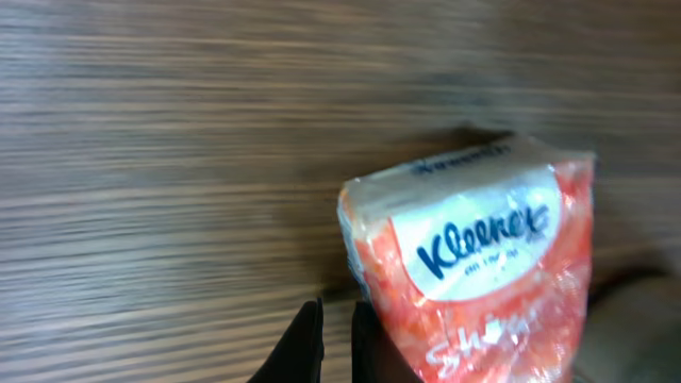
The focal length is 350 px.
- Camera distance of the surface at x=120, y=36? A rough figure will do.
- ~70mm.
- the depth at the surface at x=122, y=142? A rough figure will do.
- ~77mm.
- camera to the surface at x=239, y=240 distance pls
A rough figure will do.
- ~92mm.
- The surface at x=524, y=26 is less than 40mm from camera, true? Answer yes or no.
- No.
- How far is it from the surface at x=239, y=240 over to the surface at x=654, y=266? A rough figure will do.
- ~149mm.
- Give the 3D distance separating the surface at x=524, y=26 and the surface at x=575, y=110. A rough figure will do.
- ~30mm.
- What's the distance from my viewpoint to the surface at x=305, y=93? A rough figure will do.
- ~81mm.
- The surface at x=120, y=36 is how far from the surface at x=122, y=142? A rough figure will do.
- ~22mm.
